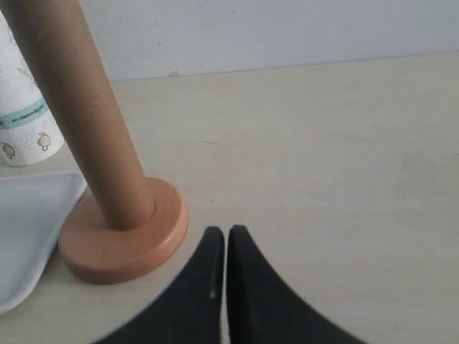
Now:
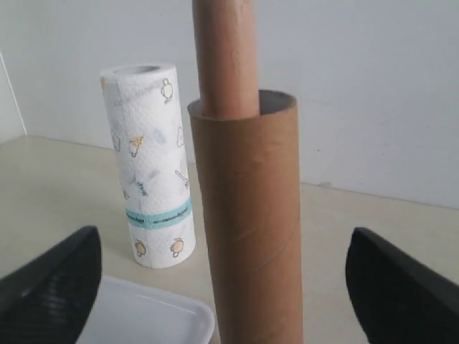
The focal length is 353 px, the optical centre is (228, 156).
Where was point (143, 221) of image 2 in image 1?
[2, 123]
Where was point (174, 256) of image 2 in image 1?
[44, 149]
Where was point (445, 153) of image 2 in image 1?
[250, 22]
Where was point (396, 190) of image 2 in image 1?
[226, 64]
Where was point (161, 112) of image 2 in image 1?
out of view
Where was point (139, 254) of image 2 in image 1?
[10, 157]
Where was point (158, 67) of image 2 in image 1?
out of view
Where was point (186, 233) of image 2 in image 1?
[49, 128]
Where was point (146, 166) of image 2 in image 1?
out of view
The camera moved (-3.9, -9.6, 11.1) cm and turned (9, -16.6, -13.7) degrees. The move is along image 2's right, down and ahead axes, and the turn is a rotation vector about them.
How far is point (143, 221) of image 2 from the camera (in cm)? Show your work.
Match in image 1: (2, 123)
Lens distortion: small
With the camera's turn undone = (2, 123) rotated by (-9, 16.6, 13.7) degrees = (133, 145)
Shift in y = 145 - 221 = -76 px
Pixels from centre = 145 - 156 = -11 px
Depth = (focal length * move down - pixels from centre * move ahead) / shift = (353 * (-9.6) - (-11) * 11.1) / (-76) = (-3388.8 - (-122.1)) / (-76) = -3266.7 / (-76) = 43.0 cm
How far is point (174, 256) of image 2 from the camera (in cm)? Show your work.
Match in image 1: (44, 149)
Lens distortion: small
With the camera's turn undone = (44, 149) rotated by (-9, 16.6, 13.7) degrees = (159, 175)
Shift in y = 175 - 256 = -81 px
Pixels from centre = 175 - 156 = 19 px
Depth = (focal length * move down - pixels from centre * move ahead) / shift = (353 * (-9.6) - 19 * 11.1) / (-81) = (-3388.8 - 210.9) / (-81) = -3599.7 / (-81) = 44.4 cm
